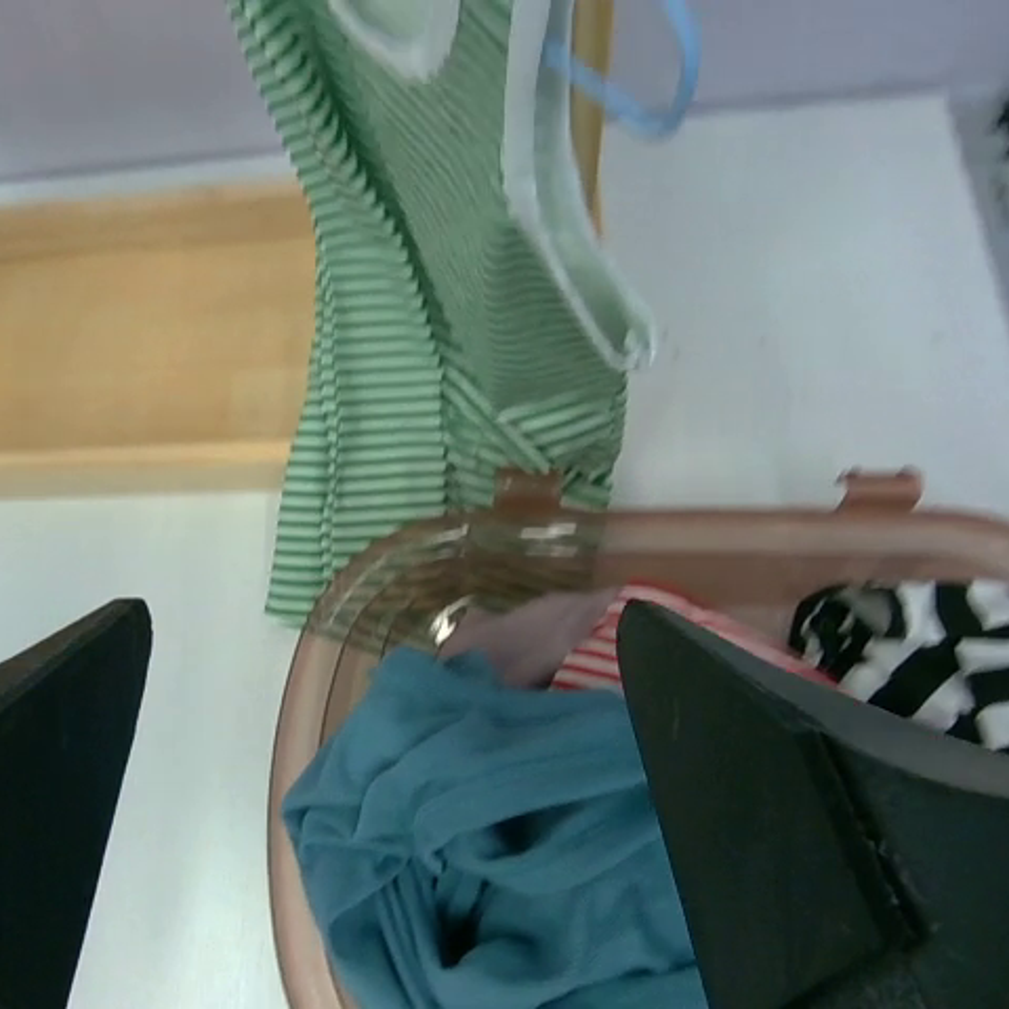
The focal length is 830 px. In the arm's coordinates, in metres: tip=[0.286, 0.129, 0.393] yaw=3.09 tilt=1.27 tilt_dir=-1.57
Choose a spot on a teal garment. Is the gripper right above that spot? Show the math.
Teal garment: pixel (474, 825)
Going straight down, the gripper lands at: (475, 757)
Offset right in the image ≈ -0.002 m
Offset up in the image ≈ -0.027 m
Image right, in the arm's axes = (cos(yaw), sin(yaw)) = (cos(3.09), sin(3.09)) = (-0.999, 0.052)
Image up, in the arm's axes = (-sin(yaw), cos(yaw)) = (-0.052, -0.999)
Move = offset right × image right + offset up × image up = -0.002 × (-0.999, 0.052) + (-0.027) × (-0.052, -0.999) = (0.003, 0.027) m
Target = tip + move = (0.286, 0.129) + (0.003, 0.027) = (0.289, 0.156) m
Length of the move = √(0.003² + 0.027²) = 0.027 m
Lined up (within 0.02 m)? 0.027 ≥ 0.02, so no
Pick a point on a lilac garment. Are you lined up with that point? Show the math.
Lilac garment: pixel (530, 640)
Going straight down, the gripper lands at: (475, 757)
Offset right in the image ≈ 0.026 m
Offset up in the image ≈ 0.072 m
Image right, in the arm's axes = (cos(yaw), sin(yaw)) = (cos(3.09), sin(3.09)) = (-0.999, 0.052)
Image up, in the arm's axes = (-sin(yaw), cos(yaw)) = (-0.052, -0.999)
Move = offset right × image right + offset up × image up = 0.026 × (-0.999, 0.052) + 0.072 × (-0.052, -0.999) = (-0.030, -0.071) m
Target = tip + move = (0.286, 0.129) + (-0.030, -0.071) = (0.256, 0.058) m
Length of the move = √((-0.030)² + (-0.071)²) = 0.077 m
Lined up (within 0.02 m)? 0.077 ≥ 0.02, so no
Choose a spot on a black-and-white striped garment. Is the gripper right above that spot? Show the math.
Black-and-white striped garment: pixel (955, 656)
Going straight down, the gripper lands at: (475, 757)
Offset right in the image ≈ 0.237 m
Offset up in the image ≈ 0.050 m
Image right, in the arm's axes = (cos(yaw), sin(yaw)) = (cos(3.09), sin(3.09)) = (-0.999, 0.052)
Image up, in the arm's axes = (-sin(yaw), cos(yaw)) = (-0.052, -0.999)
Move = offset right × image right + offset up × image up = 0.237 × (-0.999, 0.052) + 0.050 × (-0.052, -0.999) = (-0.239, -0.038) m
Target = tip + move = (0.286, 0.129) + (-0.239, -0.038) = (0.047, 0.091) m
Length of the move = √((-0.239)² + (-0.038)²) = 0.242 m
Lined up (within 0.02 m)? 0.242 ≥ 0.02, so no
